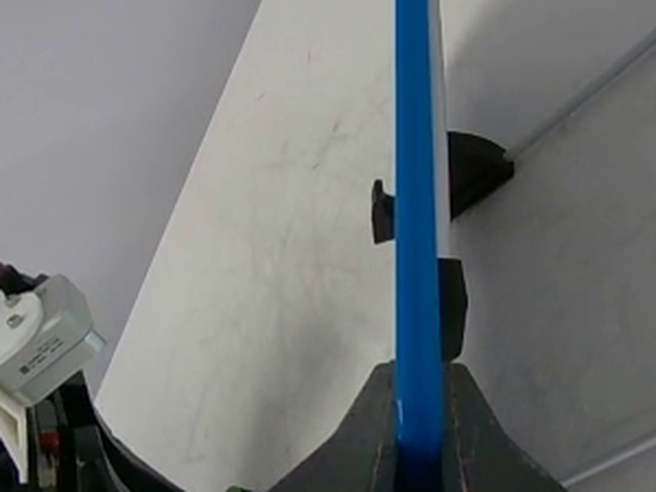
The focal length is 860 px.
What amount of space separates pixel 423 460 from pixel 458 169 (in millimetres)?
275

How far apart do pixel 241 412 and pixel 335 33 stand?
0.268 metres

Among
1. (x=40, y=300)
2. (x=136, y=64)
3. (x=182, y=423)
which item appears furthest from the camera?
(x=136, y=64)

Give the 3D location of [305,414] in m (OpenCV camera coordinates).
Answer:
(-0.011, 0.089, 0.449)

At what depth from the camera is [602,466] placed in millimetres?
266

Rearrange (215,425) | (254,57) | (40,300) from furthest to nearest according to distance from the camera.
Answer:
(254,57) → (215,425) → (40,300)

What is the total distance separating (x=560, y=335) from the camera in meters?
0.304

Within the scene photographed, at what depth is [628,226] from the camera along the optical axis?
0.971 feet

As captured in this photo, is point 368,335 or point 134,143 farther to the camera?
point 134,143

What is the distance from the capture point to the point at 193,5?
2.654 feet

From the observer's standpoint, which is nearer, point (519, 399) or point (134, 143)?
point (519, 399)

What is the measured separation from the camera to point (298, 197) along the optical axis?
55.6 cm

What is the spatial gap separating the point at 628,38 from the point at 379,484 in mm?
289

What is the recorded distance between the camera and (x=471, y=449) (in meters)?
0.100

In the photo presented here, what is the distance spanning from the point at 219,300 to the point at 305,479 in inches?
20.48

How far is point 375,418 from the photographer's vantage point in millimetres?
114

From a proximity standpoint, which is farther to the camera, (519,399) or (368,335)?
(368,335)

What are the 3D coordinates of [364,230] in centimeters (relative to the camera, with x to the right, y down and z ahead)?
(2.0, -0.8, 46.5)

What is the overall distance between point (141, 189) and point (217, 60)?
0.461ft

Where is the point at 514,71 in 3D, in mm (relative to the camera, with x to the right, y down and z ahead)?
(87, -81, 394)

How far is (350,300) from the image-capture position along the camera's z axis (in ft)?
1.475

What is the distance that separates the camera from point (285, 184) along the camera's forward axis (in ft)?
1.908

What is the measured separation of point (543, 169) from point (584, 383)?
102 mm
